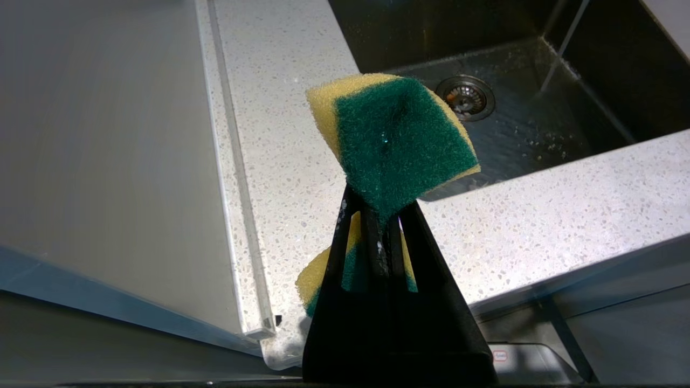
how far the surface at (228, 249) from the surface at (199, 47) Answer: 0.230 m
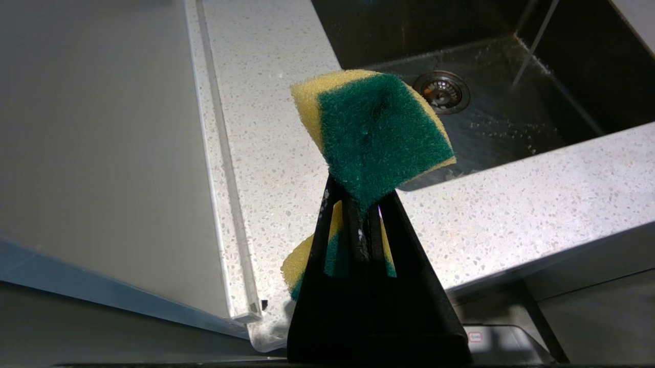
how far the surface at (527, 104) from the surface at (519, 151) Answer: 0.120 m
